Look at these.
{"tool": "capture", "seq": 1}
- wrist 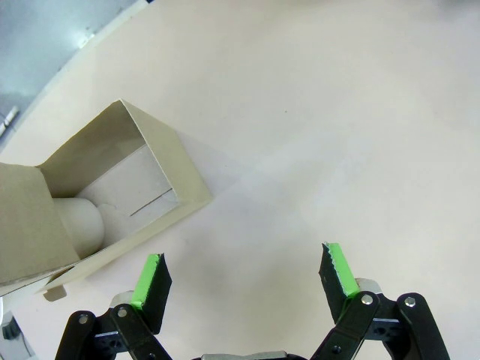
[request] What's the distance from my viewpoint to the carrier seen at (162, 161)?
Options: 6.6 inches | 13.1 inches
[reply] 6.6 inches
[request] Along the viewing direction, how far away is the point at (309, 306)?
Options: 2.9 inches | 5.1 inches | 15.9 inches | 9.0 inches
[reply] 9.0 inches
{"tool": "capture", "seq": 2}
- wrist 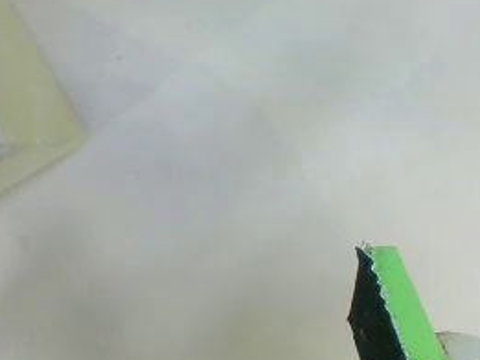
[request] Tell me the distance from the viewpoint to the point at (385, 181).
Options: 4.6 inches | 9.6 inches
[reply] 9.6 inches
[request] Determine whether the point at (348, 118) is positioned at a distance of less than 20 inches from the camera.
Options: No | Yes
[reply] Yes
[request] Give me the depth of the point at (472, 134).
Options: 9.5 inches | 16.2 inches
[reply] 9.5 inches
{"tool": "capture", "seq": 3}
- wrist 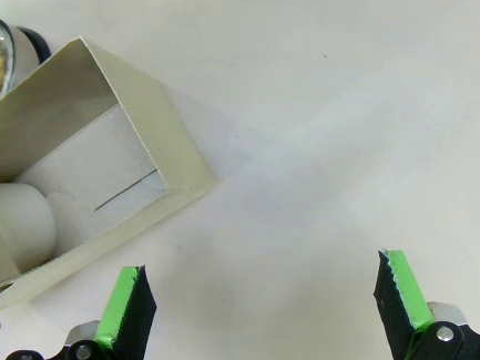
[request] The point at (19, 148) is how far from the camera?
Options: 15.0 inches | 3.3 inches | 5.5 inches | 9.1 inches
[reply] 9.1 inches
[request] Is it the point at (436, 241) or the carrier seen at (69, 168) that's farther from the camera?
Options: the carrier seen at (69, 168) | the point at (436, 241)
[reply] the carrier seen at (69, 168)
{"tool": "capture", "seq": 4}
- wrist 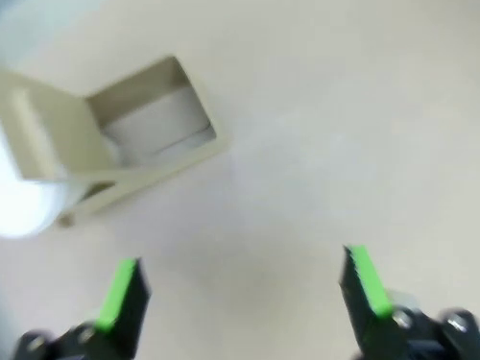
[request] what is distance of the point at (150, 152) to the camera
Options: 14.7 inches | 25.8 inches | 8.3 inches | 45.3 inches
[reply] 14.7 inches
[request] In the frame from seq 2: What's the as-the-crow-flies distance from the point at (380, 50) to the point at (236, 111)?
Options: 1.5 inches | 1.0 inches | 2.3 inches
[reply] 2.3 inches
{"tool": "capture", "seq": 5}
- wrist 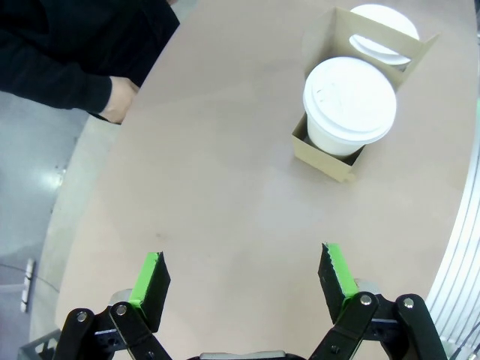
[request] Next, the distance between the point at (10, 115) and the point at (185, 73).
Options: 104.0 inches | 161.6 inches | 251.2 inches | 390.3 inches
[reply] 104.0 inches
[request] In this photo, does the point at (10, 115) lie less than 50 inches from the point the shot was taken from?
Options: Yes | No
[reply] No
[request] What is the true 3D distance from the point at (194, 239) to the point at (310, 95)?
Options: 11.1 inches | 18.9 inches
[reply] 11.1 inches
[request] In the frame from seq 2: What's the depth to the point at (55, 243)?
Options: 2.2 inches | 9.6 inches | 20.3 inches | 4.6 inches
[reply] 9.6 inches
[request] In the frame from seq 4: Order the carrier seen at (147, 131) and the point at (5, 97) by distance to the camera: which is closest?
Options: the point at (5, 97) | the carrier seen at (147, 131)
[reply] the point at (5, 97)
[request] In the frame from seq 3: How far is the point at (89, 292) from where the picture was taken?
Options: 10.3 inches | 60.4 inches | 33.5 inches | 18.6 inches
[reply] 10.3 inches
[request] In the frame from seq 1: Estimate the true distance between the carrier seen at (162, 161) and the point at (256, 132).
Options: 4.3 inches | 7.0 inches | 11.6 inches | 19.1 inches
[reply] 4.3 inches
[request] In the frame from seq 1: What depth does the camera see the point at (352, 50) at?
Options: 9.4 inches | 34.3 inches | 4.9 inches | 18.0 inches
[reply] 9.4 inches
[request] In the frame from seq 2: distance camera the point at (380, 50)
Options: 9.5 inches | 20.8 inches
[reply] 9.5 inches
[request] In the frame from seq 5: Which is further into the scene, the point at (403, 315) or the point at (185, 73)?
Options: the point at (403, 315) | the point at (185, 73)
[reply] the point at (185, 73)
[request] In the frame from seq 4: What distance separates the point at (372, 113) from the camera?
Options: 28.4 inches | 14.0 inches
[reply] 14.0 inches
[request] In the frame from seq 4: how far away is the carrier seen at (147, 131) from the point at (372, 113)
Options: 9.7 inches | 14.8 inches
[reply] 9.7 inches
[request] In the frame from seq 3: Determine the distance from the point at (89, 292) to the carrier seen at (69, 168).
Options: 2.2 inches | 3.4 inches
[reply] 3.4 inches
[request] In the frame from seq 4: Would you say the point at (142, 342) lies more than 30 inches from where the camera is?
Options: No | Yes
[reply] No
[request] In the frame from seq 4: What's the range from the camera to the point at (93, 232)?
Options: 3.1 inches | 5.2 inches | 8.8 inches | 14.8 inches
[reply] 14.8 inches
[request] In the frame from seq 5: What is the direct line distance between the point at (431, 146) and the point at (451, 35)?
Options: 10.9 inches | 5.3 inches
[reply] 10.9 inches
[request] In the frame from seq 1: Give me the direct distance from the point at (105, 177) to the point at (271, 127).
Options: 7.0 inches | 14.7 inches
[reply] 7.0 inches
